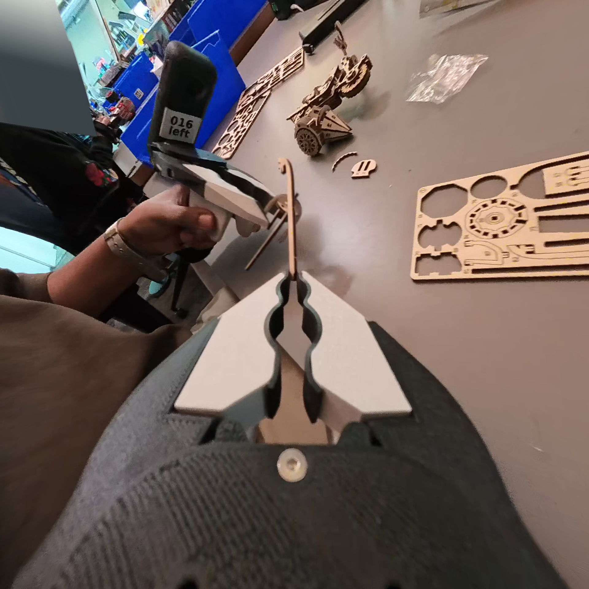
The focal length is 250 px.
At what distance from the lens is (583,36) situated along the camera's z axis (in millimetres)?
196

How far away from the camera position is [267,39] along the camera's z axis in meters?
0.649

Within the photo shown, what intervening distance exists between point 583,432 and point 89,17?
21.885ft

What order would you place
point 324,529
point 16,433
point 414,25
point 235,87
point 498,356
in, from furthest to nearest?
point 235,87 → point 414,25 → point 16,433 → point 498,356 → point 324,529

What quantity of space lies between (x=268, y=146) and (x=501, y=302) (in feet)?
1.293

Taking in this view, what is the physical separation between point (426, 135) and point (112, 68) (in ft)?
8.851

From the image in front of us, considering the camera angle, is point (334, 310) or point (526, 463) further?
point (526, 463)

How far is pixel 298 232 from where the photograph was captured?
28.3cm

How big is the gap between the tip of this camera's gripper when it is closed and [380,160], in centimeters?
18.8

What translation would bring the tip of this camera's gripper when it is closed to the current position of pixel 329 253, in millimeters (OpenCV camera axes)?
(34, -26, 92)

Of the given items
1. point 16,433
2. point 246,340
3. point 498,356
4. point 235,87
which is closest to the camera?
point 246,340

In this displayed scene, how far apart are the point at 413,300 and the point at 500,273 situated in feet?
0.175

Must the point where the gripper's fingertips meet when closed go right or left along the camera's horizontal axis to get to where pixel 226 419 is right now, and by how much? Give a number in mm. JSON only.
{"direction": "left", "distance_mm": 17}

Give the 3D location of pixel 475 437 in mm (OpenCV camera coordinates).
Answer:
(43, 34, 59)

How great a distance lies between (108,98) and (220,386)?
5.381 ft

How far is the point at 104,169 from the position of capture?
39.16 inches

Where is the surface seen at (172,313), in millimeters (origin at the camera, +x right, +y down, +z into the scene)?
(-801, 128, 1619)

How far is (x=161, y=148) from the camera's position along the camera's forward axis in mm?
239

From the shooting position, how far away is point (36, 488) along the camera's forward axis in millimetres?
152

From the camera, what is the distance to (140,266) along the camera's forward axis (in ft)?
1.066

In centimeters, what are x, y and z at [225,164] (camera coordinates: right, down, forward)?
(-7.7, -14.5, 27.5)

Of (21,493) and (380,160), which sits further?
(380,160)

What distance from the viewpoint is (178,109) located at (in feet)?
0.810

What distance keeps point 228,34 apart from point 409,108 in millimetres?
762

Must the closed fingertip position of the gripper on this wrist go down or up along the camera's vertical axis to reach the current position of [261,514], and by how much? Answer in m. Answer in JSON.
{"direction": "down", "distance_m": 0.053}

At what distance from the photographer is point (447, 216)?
0.196 meters
